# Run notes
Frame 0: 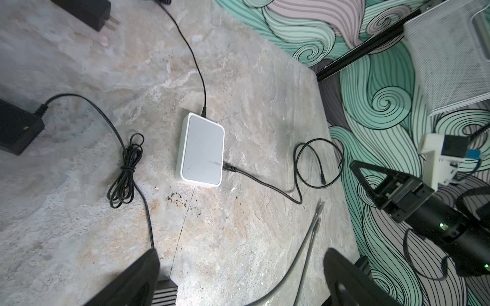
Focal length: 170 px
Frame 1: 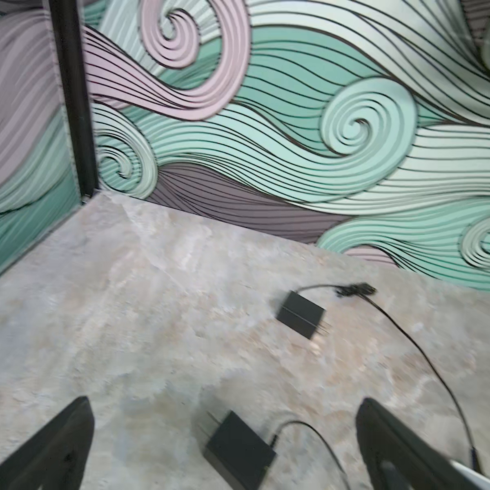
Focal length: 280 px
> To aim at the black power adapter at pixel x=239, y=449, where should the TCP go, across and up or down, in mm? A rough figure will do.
right by 15, down by 139
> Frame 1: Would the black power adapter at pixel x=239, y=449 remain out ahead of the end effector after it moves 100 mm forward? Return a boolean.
false
